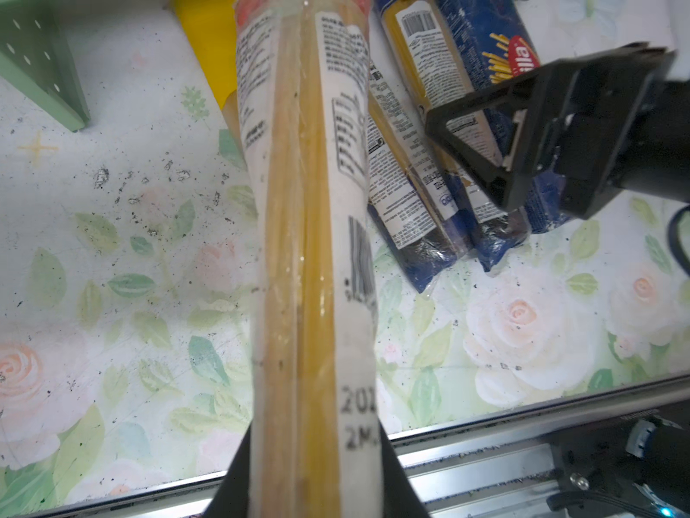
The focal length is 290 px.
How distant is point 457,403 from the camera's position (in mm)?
290

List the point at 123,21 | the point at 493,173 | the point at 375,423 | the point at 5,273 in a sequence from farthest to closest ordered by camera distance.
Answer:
1. the point at 123,21
2. the point at 5,273
3. the point at 493,173
4. the point at 375,423

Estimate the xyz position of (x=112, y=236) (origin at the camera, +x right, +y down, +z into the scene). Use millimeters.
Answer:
(-204, -18, 234)

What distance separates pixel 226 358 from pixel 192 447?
0.230 feet

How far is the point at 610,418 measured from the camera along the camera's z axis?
1.057ft

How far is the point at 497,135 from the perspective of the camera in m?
0.31

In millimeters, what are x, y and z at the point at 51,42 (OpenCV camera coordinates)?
(-270, -186, 233)

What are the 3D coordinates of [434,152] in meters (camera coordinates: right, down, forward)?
(0.087, -0.099, 0.297)

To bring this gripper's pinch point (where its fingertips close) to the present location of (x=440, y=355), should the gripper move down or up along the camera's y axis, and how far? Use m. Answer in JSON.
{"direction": "down", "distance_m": 0.037}

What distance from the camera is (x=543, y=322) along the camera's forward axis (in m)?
0.32

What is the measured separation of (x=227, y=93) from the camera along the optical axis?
246mm

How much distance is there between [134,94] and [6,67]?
0.323ft

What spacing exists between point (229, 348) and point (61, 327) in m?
0.14

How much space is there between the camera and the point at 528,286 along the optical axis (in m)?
0.32

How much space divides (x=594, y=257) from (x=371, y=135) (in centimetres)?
27.6

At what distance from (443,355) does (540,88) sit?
0.719 feet

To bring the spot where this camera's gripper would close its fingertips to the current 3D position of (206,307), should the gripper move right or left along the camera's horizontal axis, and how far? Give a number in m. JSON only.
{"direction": "left", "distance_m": 0.112}

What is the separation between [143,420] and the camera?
22.5 centimetres

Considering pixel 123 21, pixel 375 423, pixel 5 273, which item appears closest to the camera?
pixel 375 423

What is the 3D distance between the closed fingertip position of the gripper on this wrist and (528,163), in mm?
150

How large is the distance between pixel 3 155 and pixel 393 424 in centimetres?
41.1

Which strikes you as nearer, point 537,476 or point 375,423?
point 375,423

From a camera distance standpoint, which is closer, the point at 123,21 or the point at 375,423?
the point at 375,423

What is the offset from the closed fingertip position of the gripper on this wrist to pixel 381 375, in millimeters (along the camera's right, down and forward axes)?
(43, 51, 181)

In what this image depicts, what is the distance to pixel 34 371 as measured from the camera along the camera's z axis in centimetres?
21.0

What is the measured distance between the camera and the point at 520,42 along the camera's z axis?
0.30 m

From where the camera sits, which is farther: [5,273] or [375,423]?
[5,273]
